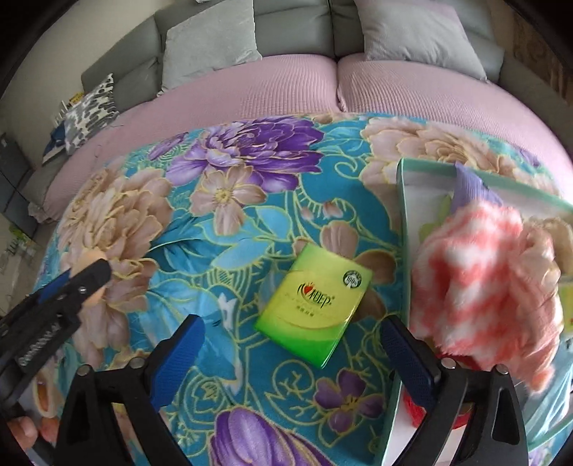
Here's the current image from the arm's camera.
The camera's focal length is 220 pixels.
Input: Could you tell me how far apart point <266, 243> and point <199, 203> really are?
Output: approx. 93mm
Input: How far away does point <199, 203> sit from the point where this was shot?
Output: approx. 206mm
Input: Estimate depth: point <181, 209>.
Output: approx. 208mm
